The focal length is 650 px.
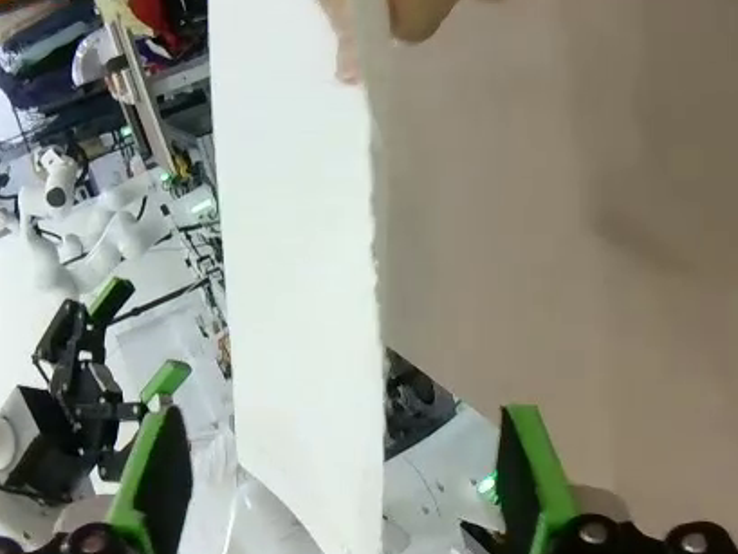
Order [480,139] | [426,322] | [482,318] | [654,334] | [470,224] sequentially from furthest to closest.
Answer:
1. [426,322]
2. [482,318]
3. [470,224]
4. [480,139]
5. [654,334]

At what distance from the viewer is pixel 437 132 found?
0.46 meters

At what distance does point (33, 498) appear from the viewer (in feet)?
1.41

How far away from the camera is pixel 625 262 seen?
334 millimetres

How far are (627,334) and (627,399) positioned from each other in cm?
5.0

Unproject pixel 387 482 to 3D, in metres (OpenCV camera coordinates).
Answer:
(0.024, 0.268, 0.830)

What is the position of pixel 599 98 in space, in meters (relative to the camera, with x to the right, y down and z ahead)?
(0.113, -0.086, 0.300)

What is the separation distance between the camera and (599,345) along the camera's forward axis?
38.5 cm

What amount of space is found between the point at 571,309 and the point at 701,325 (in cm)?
10.7

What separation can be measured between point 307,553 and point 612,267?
586mm

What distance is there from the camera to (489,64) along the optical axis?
14.43 inches

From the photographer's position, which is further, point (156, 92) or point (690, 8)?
point (156, 92)

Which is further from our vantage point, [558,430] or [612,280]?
[558,430]

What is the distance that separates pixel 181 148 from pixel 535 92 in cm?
229.9

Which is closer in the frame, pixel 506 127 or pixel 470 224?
pixel 506 127

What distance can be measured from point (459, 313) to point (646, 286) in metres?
0.24

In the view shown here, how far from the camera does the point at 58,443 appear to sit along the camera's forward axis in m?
0.43

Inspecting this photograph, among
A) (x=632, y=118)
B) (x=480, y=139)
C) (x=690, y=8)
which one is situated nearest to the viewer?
(x=690, y=8)

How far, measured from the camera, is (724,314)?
281 millimetres

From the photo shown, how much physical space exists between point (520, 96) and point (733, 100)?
144 millimetres

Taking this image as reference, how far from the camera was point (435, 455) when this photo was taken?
857 millimetres

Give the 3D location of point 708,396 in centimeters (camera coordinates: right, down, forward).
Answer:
(17.8, 6.4, 31.0)

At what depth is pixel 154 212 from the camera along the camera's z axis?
8.513ft
